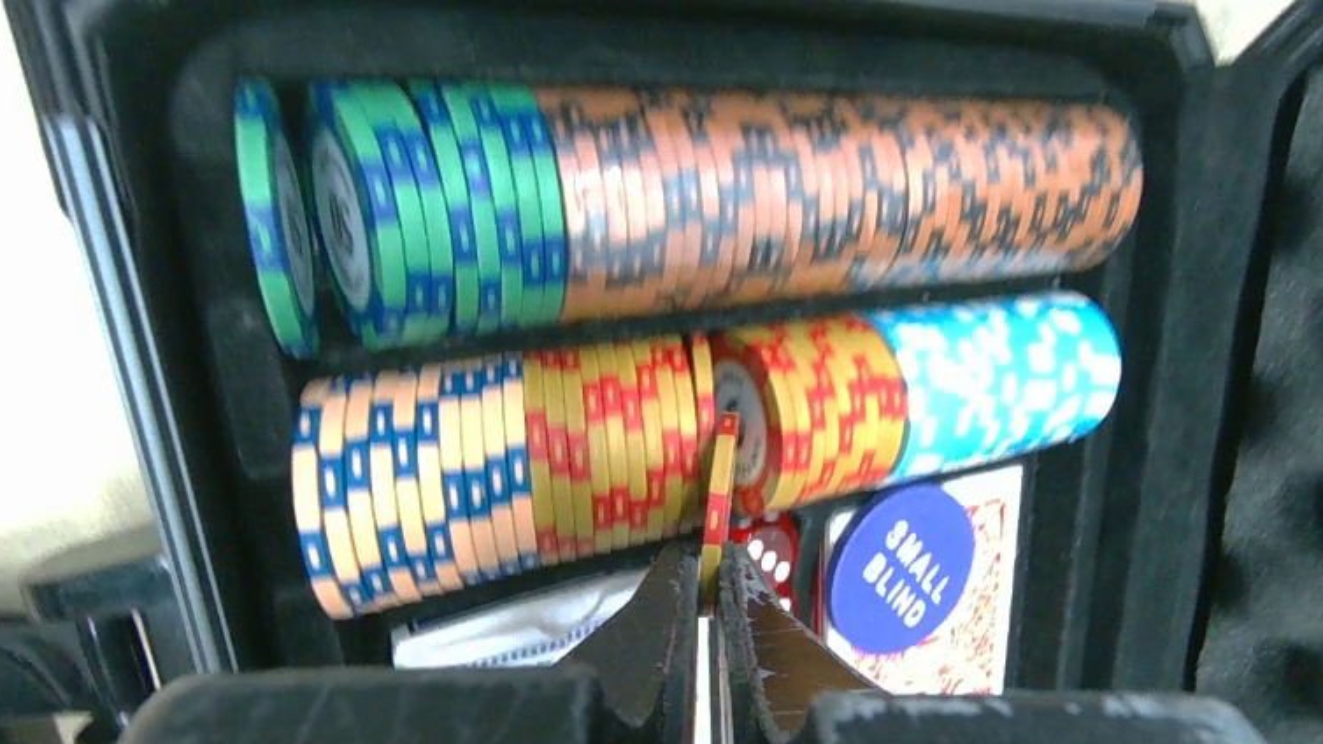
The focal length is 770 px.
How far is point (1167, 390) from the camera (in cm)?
19.0
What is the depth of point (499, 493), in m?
0.123
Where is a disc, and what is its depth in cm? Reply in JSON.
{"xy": [274, 206], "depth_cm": 9.8}
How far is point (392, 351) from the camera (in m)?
0.123
